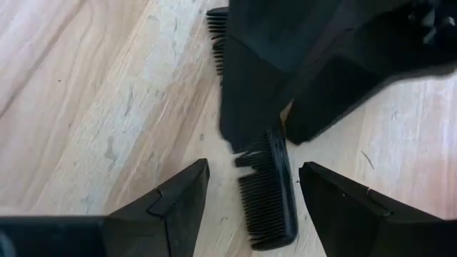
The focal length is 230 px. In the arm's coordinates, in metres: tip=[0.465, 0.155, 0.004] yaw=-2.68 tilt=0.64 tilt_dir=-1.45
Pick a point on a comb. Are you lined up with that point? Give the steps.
Comb: pixel (268, 189)
Spot straight below the gripper: (249, 169)
Offset right in the image ≈ 0.009 m
Offset up in the image ≈ -0.009 m
Image right, in the arm's axes = (cos(yaw), sin(yaw)) = (cos(-2.68), sin(-2.68)) = (-0.895, -0.445)
Image up, in the arm's axes = (-sin(yaw), cos(yaw)) = (0.445, -0.895)
Move = offset right × image right + offset up × image up = 0.009 × (-0.895, -0.445) + (-0.009) × (0.445, -0.895) = (-0.012, 0.004) m
Goal = tip + move = (0.465, 0.155) + (-0.012, 0.004) = (0.453, 0.159) m
Length of the move = √((-0.012)² + 0.004²) = 0.013 m
Lined up (within 0.02 m)? 0.013 < 0.02, so yes
